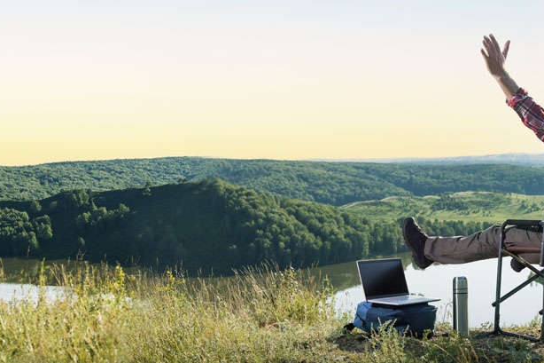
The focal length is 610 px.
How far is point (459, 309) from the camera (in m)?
3.725
